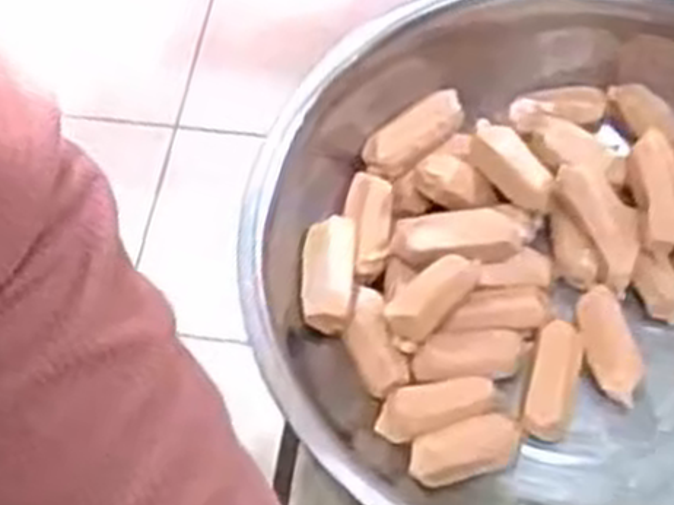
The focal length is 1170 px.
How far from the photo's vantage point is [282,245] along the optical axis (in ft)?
1.691

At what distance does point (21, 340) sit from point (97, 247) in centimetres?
3.4

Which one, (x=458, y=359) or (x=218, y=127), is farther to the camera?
(x=218, y=127)

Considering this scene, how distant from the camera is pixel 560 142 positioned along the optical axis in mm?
509

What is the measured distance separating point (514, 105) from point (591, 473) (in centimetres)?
17.0

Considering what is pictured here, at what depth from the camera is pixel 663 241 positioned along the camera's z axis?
0.482 meters

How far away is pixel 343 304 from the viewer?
482 millimetres

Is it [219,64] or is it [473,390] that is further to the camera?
[219,64]

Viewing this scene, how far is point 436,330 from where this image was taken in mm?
480

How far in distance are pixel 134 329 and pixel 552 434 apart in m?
0.215

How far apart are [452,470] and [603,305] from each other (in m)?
0.098

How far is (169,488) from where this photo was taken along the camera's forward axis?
1.007 ft

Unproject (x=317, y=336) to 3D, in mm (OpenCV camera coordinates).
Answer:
(-8, 35, 484)

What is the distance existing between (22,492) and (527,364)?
0.241m

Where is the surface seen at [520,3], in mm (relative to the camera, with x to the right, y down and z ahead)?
(83, -112, 523)

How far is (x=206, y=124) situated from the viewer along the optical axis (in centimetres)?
163.6

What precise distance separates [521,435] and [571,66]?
192mm

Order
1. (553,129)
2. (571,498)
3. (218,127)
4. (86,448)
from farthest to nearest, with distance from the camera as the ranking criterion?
(218,127) > (553,129) > (571,498) > (86,448)

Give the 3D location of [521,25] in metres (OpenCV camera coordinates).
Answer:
(0.089, -0.109, 0.559)

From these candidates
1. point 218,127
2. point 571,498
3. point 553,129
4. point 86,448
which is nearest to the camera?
point 86,448

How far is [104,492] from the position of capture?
30.6cm

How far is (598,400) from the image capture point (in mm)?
487
